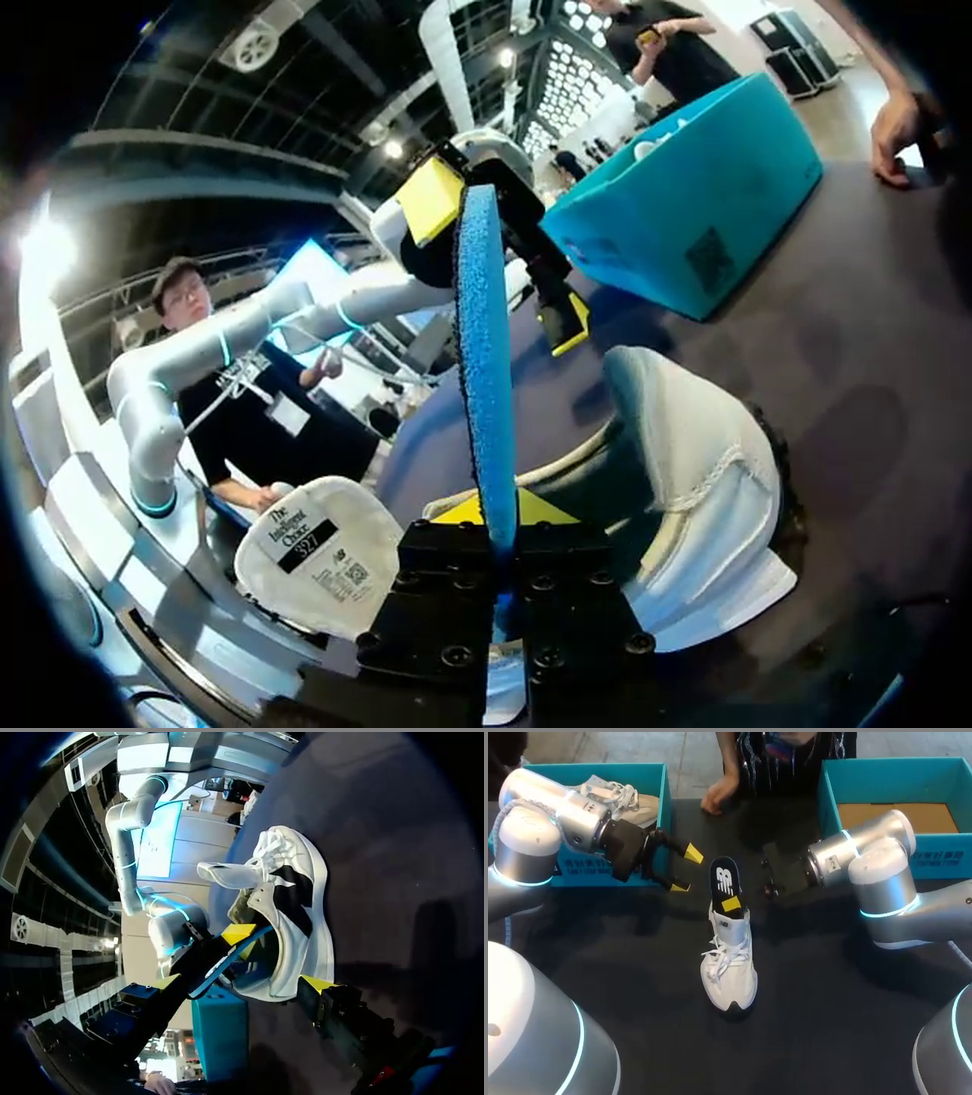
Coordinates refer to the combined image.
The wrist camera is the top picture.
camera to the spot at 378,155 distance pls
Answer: It's about 509.0 centimetres away.
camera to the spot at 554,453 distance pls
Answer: It's about 28.4 centimetres away.
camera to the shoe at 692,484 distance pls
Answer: It's about 6.3 centimetres away.
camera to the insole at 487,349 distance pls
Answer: It's about 7.0 centimetres away.
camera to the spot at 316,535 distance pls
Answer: It's about 11.2 centimetres away.
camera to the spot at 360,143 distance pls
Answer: It's about 451.5 centimetres away.
